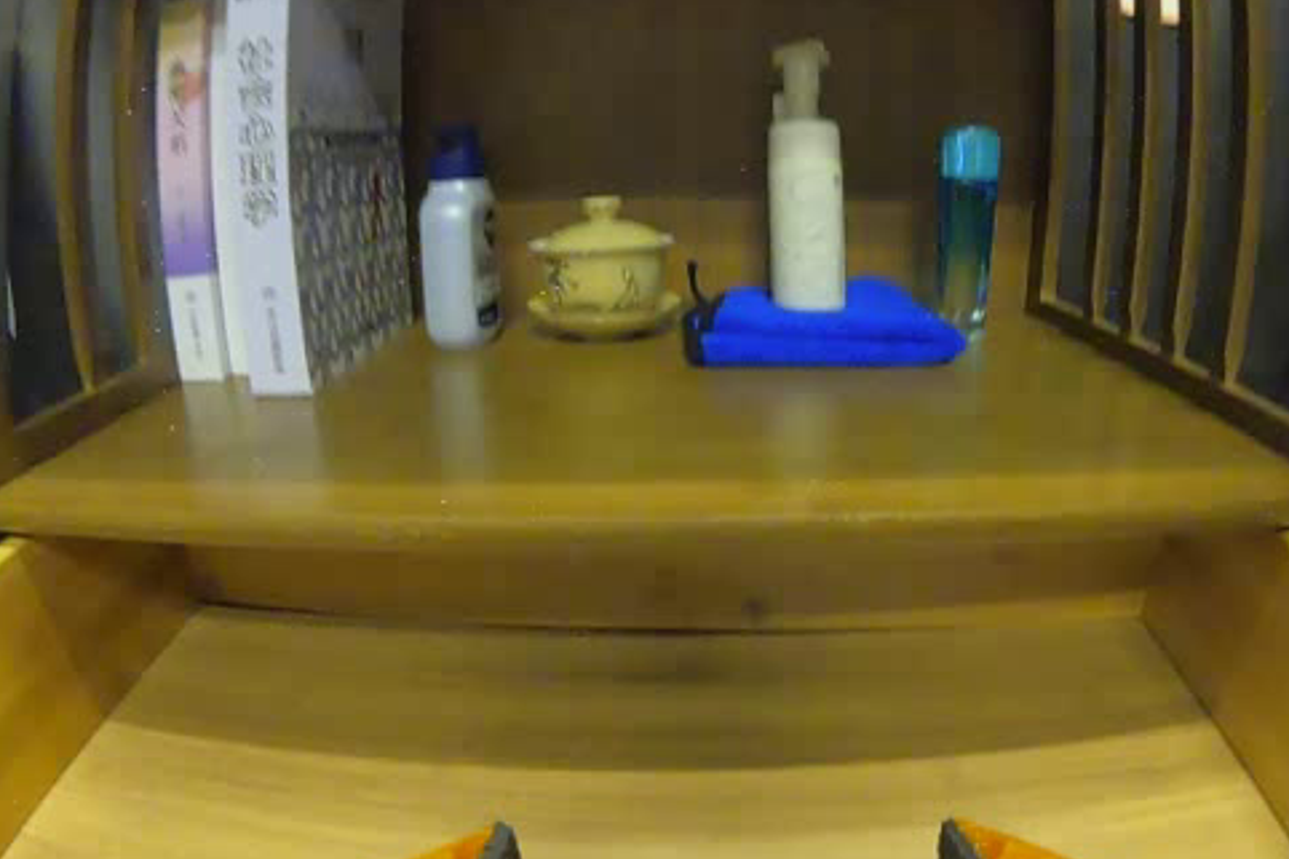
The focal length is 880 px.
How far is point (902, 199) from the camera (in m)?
0.56
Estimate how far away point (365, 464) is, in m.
0.30
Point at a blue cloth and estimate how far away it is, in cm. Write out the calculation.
Position in the image: (881, 333)
Endpoints: (704, 321), (942, 321)
Span in pixels = 942 - 704 = 238 px
True span ≈ 12.1 cm
Depth = focal length * true span / span in pixels = 880 * 12.1 / 238 = 44.7 cm
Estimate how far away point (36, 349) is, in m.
0.32
